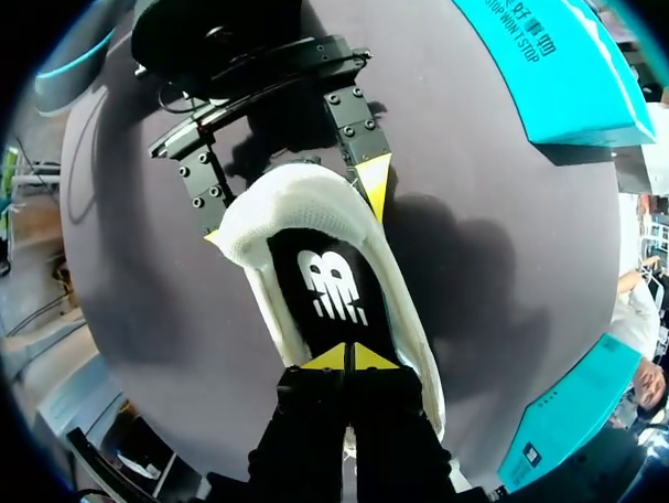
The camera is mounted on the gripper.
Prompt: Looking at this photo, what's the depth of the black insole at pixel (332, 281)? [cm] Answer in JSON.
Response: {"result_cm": 13.7}

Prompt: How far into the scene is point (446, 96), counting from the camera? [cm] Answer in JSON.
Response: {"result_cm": 15.8}

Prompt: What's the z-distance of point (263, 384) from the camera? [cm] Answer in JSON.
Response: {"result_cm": 19.6}

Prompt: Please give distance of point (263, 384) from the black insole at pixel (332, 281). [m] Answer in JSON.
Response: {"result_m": 0.146}

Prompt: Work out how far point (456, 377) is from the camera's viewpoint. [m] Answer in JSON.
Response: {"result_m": 0.201}

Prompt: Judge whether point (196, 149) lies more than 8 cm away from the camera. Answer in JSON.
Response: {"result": true}

